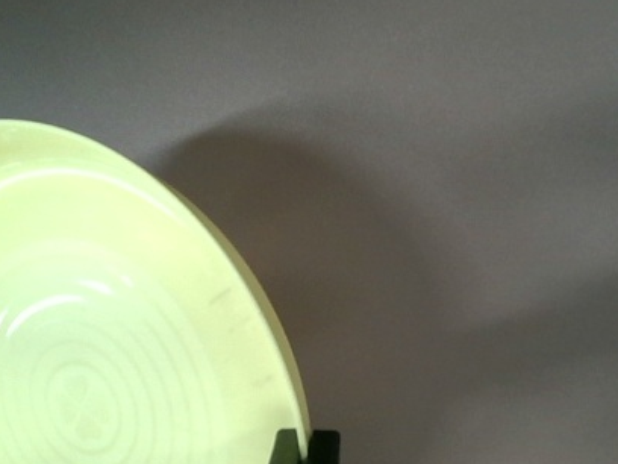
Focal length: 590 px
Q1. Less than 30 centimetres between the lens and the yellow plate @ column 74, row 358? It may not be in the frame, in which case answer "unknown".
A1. yes

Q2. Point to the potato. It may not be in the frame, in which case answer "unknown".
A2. unknown

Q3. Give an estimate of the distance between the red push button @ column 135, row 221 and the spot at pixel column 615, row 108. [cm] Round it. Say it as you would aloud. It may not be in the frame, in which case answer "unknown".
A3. unknown

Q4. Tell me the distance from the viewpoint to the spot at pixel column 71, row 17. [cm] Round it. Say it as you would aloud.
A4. twenty-seven centimetres

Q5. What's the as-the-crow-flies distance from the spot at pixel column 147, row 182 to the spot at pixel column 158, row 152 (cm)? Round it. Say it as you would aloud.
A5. eleven centimetres

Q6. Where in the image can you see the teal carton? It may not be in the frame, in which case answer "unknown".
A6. unknown

